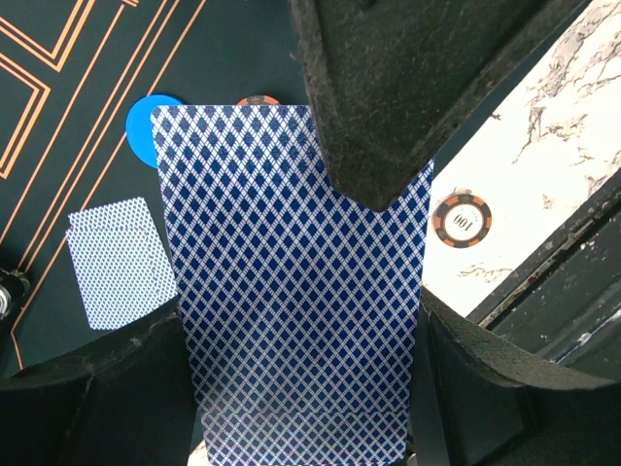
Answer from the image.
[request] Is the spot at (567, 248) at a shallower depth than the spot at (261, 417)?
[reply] no
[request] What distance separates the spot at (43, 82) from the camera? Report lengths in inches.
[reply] Roughly 11.4 inches.
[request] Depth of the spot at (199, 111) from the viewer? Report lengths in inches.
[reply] Looks like 3.7 inches.
